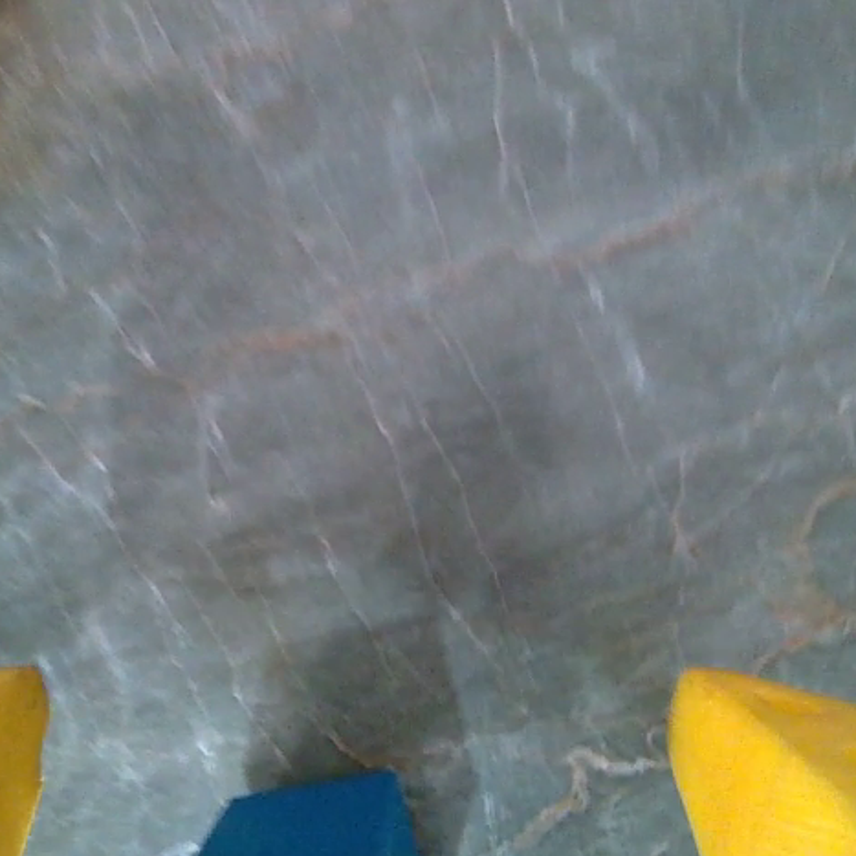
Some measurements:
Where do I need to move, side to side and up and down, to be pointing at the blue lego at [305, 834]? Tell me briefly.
Move 0.9cm left and 3.3cm down to align with the blue lego at [305, 834].

